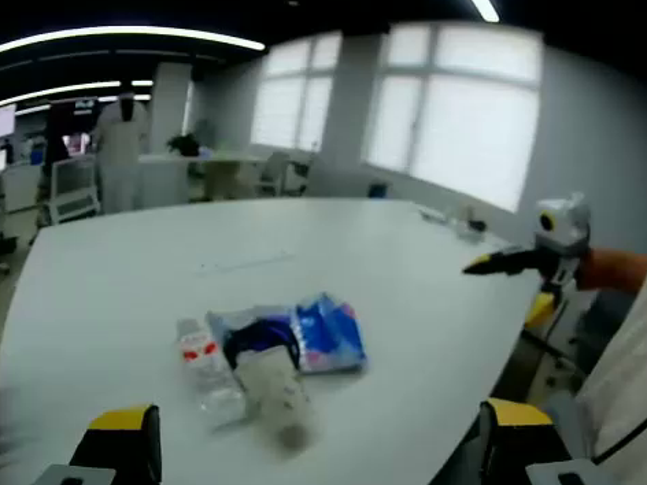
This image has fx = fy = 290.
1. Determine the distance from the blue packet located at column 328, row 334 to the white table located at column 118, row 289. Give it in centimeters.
around 42.3 cm
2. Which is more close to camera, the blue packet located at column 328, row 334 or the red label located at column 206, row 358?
the red label
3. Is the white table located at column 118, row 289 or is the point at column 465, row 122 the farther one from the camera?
the point at column 465, row 122
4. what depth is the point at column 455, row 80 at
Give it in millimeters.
around 2263 mm
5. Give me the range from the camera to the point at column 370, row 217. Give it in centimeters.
around 137.0 cm
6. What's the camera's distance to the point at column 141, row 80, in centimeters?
around 431.7 cm
